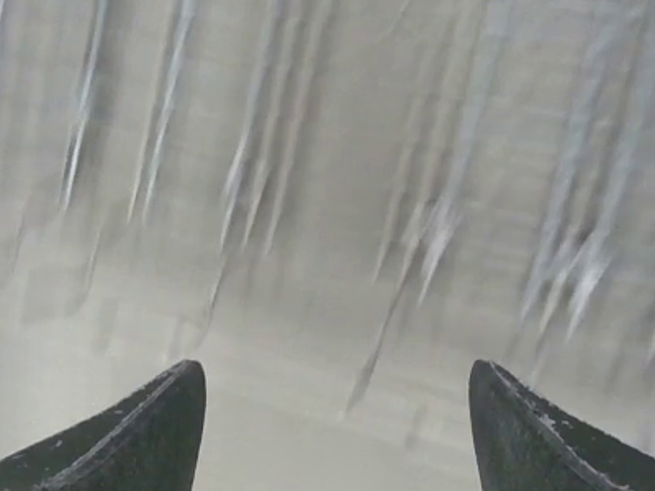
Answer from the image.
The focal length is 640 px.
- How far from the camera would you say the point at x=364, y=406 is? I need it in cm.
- Roughly 39.2 cm.
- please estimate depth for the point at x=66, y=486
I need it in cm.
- Approximately 7.8 cm.
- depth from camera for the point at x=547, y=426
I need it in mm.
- The depth is 99 mm.
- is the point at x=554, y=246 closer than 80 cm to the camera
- yes
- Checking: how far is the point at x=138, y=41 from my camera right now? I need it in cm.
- It's about 42.6 cm away.
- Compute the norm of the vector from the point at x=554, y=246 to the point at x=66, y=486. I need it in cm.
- About 31.6 cm apart.
